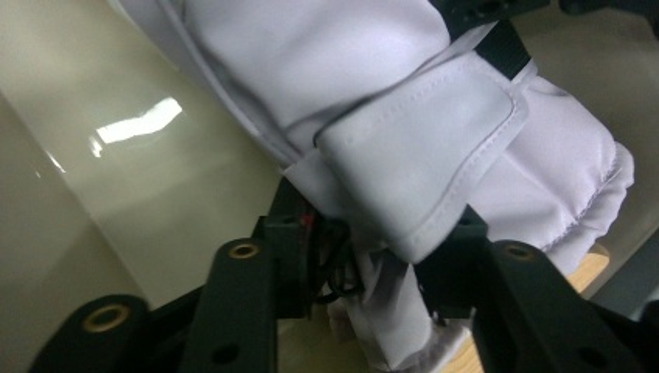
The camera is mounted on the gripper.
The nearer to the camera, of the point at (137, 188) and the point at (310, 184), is the point at (310, 184).
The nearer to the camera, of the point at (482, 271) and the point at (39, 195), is the point at (482, 271).
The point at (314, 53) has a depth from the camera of 0.091 m.
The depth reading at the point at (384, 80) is 0.078 m.
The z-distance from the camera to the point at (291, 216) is 0.077 m.
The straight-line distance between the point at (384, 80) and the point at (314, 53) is 0.024 m.
